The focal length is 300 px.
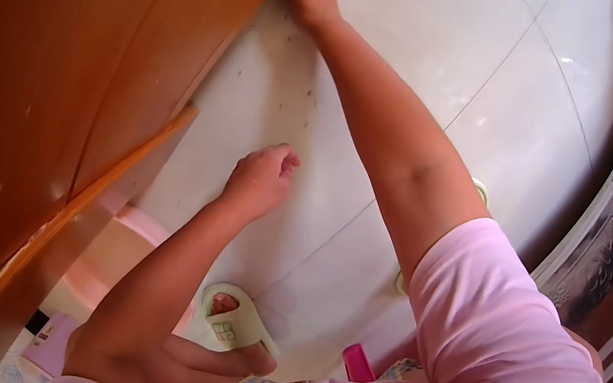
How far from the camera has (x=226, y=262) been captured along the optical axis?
1.806ft

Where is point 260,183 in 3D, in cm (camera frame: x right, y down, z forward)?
(-5.1, -0.9, 32.7)

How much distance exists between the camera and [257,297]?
59.8cm

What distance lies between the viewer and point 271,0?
1.127 ft

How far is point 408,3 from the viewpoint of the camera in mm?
352

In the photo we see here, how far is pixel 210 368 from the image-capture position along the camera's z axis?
1.225 feet

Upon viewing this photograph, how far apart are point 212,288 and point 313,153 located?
35.4 cm

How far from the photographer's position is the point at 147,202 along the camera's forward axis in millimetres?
480

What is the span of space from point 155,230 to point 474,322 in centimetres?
46.1

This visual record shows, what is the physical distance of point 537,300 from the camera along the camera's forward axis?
0.429 feet

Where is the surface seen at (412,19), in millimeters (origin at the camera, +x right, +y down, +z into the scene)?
(164, -248, 363)

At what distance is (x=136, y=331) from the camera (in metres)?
0.218

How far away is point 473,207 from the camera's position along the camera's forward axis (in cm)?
19.4

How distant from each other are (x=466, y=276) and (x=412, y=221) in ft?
0.198

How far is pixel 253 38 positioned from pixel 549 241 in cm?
75.8

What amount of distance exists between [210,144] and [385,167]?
291 millimetres

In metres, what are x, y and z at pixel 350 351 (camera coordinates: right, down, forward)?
(0.123, 0.429, 0.702)
